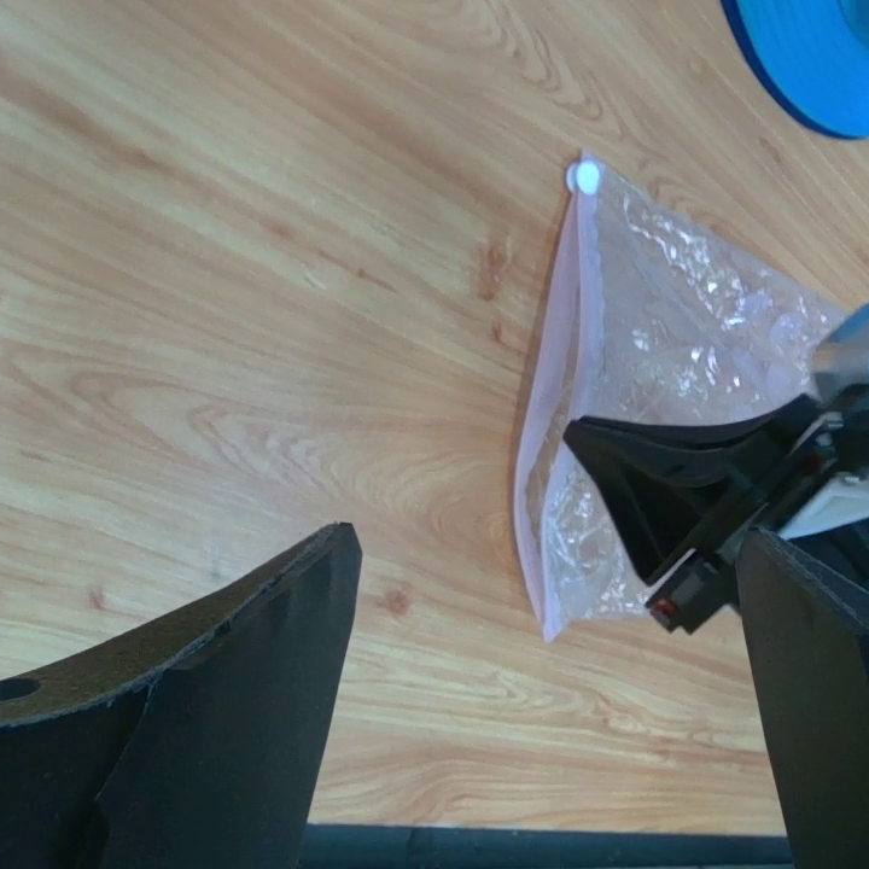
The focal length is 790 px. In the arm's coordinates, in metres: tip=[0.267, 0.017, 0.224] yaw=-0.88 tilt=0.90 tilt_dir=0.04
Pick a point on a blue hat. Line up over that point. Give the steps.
Blue hat: pixel (855, 58)
Spot straight below the gripper: (228, 399)
Error right in the image ≈ 0.363 m
Error up in the image ≈ 0.183 m
Image right, in the arm's axes = (cos(yaw), sin(yaw)) = (cos(-0.88), sin(-0.88)) = (0.637, -0.771)
Image up, in the arm's axes = (-sin(yaw), cos(yaw)) = (0.771, 0.637)
Move = error right × image right + error up × image up = 0.363 × (0.637, -0.771) + 0.183 × (0.771, 0.637) = (0.372, -0.163) m
Target = tip + move = (0.267, 0.017) + (0.372, -0.163) = (0.639, -0.146) m
Distance to move = √(0.372² + (-0.163)²) = 0.406 m
Lined up to begin with (within 0.02 m)? 0.406 ≥ 0.02, so no
